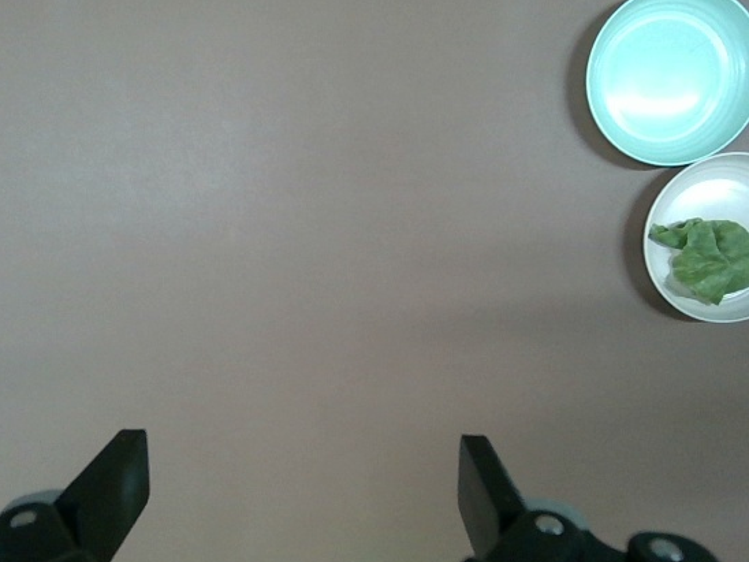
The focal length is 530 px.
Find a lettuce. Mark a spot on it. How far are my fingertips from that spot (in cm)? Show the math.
Where the fingertips would meet: pixel (304, 460), depth ≈ 16.4 cm
Lettuce: pixel (718, 261), depth ≈ 61.0 cm
Ahead = object depth - fingertip depth = 61.0 - 16.4 = 44.6 cm
Right of the fingertips ≈ 45.2 cm
Down from the fingertips ≈ -6.0 cm
Distance = √(ahead² + right² + down²) = √(44.6² + 45.2² + (-6.0)²) = 63.8 cm
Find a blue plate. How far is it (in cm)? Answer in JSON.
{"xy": [675, 75], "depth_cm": 60.7}
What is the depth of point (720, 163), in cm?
60.5
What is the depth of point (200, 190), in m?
0.64
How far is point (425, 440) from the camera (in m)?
0.67
